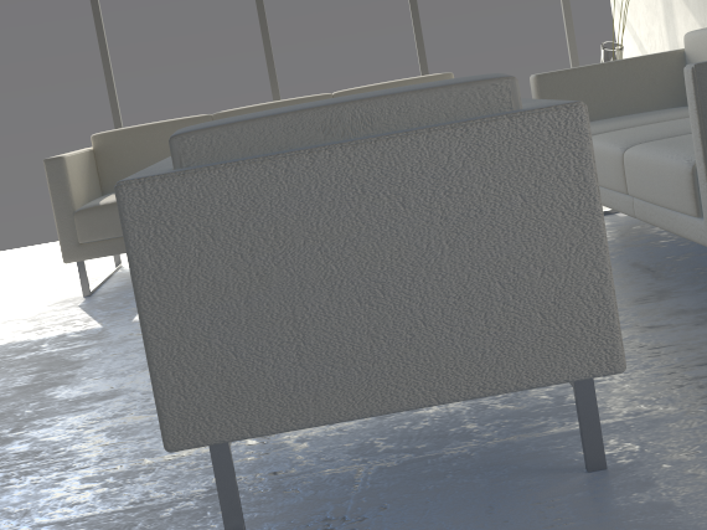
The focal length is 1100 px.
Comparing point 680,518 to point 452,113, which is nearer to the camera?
point 680,518

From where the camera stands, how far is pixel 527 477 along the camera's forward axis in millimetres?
1834

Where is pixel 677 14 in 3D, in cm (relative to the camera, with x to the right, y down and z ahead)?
(146, -113, 493)

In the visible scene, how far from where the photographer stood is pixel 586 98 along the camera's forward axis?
427 cm

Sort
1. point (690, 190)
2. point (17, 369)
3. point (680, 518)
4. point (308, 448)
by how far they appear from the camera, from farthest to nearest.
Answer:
point (17, 369) > point (690, 190) > point (308, 448) > point (680, 518)

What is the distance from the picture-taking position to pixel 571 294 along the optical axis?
1.74 m

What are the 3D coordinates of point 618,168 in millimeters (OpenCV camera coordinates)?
(775, -284, 3222)

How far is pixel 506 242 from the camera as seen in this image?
1726mm

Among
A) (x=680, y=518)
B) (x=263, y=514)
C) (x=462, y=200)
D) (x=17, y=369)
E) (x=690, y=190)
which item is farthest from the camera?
(x=17, y=369)

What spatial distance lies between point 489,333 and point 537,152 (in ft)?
0.97

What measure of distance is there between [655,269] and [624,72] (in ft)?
4.30

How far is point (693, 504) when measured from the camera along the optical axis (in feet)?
5.33

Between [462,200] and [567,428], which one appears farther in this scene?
[567,428]

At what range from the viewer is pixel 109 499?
207cm

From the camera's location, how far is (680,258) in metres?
3.30

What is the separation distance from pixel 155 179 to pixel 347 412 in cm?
48

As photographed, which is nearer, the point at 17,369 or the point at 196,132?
the point at 196,132

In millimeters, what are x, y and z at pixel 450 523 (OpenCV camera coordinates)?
(148, 391, 1706)

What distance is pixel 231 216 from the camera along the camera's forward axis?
170 cm

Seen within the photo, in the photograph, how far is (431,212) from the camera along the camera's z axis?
171cm

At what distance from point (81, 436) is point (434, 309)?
44.3 inches

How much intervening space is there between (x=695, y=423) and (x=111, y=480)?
3.61 feet

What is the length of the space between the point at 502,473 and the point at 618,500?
0.24 metres
